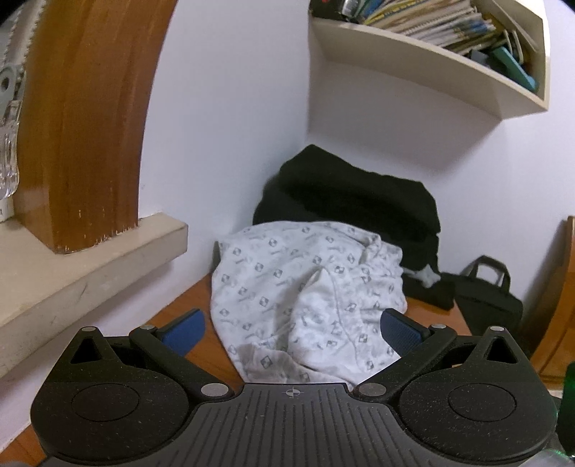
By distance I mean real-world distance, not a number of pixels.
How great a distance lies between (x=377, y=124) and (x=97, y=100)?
72.0 centimetres

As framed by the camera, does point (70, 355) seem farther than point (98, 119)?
No

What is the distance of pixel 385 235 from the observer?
0.47m

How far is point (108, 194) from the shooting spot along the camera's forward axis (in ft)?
0.49

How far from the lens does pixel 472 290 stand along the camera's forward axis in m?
0.75

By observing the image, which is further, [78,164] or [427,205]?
[427,205]

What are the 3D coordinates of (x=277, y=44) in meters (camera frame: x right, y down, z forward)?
(-0.022, -0.309, 0.342)

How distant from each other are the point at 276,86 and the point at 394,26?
0.964 ft

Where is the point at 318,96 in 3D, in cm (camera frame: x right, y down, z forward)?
(7.2, -38.8, 64.9)

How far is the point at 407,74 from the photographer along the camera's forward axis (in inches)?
22.17

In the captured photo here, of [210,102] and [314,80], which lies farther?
[314,80]

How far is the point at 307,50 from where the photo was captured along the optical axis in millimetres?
457

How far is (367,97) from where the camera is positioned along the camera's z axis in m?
0.66

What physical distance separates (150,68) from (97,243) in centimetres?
12.4

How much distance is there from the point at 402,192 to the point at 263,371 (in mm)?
429

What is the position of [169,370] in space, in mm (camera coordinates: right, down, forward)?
(-36, 38, 68)

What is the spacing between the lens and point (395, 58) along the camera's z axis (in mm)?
488

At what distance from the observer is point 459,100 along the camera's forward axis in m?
0.60

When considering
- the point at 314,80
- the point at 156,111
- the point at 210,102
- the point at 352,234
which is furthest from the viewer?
the point at 314,80

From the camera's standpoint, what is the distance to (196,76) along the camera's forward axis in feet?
0.72

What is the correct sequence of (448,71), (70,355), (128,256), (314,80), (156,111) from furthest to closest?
(314,80), (448,71), (156,111), (128,256), (70,355)

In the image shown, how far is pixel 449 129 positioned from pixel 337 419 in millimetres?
841

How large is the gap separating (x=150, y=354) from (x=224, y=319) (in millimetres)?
217
